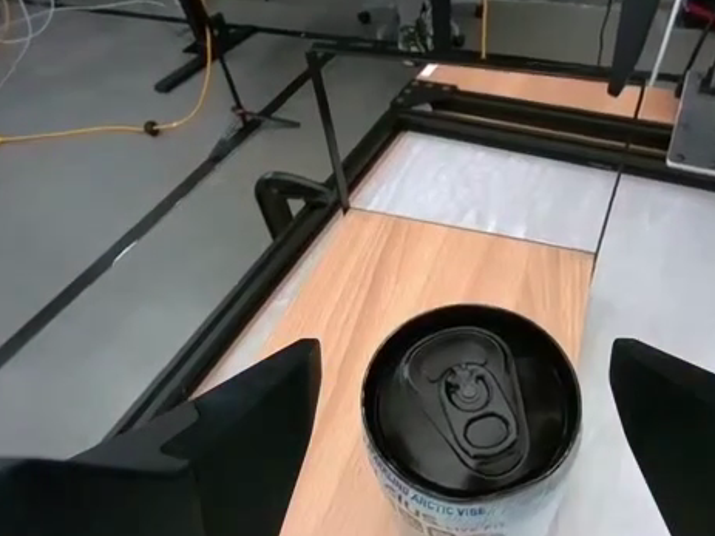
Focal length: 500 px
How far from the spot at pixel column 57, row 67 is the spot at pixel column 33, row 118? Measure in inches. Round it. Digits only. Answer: 21
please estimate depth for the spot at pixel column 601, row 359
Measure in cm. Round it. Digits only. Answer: 34
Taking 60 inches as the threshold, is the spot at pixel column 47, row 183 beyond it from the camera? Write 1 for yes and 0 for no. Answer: 1
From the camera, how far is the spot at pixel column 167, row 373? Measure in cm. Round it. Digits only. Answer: 37
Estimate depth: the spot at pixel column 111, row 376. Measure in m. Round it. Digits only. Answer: 1.47
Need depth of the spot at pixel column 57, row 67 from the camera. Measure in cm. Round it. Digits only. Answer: 294
